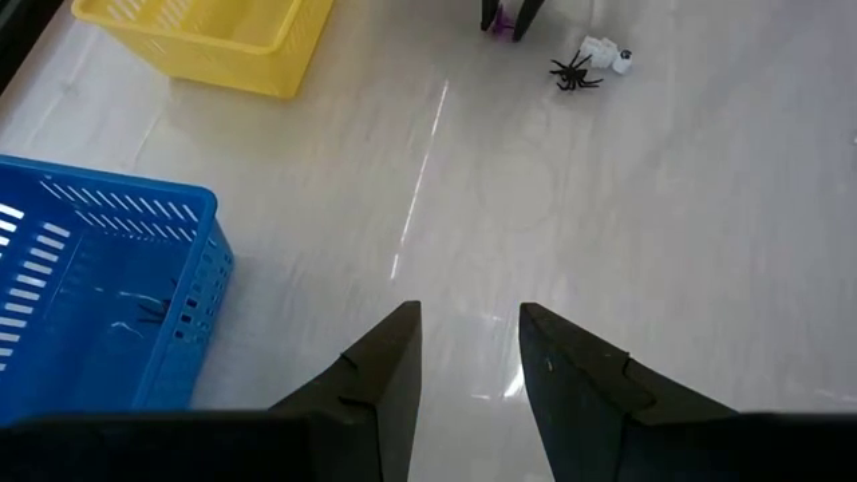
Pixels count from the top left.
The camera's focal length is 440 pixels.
- Please say distance from gripper finger tip until the black spider near (572, 74).
- 23.0 cm.
- Alignment to the yellow basket near (236, 44), two components please: lateral and vertical.
- Left: 11.0 cm, up: 7.7 cm.
- Would the gripper still be short of the yellow basket near (236, 44) after advancing 31 cm in the direction it points? Return a boolean.
- False
